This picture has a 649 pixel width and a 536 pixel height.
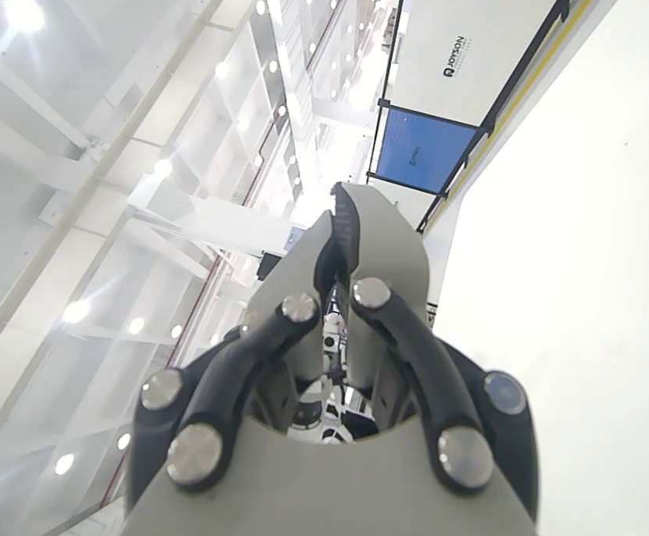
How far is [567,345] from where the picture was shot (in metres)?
0.314

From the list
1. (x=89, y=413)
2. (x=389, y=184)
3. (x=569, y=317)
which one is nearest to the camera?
(x=569, y=317)

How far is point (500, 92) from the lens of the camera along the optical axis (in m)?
2.620

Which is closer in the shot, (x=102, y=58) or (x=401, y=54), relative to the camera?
(x=401, y=54)

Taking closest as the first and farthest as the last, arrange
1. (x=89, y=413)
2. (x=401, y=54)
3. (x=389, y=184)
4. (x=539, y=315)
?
(x=539, y=315), (x=401, y=54), (x=389, y=184), (x=89, y=413)

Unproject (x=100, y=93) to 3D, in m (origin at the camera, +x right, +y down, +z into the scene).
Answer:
(-4.032, -3.214, 6.138)

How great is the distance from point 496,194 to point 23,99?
23.384ft

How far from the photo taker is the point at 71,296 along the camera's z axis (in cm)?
589.7

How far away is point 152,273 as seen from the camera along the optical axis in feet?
24.223

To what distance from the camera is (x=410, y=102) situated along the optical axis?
2.999 m

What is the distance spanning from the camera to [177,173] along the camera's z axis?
7081 millimetres

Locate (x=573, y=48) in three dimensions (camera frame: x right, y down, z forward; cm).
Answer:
(144.3, -126.1, 175.4)

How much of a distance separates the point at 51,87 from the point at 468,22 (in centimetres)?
643.6

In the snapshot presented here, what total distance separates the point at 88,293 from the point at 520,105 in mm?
6838

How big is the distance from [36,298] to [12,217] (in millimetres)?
1352

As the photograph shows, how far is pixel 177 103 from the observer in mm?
6464

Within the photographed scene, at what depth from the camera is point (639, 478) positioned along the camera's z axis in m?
0.216

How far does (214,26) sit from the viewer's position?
6.605 m

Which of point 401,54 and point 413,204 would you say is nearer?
point 401,54

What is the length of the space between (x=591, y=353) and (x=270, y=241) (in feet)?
20.403

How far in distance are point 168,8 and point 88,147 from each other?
10.468 ft

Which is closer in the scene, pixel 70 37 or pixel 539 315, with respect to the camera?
pixel 539 315

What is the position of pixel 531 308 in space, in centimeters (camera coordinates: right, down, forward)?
(24.1, 4.2, 39.9)
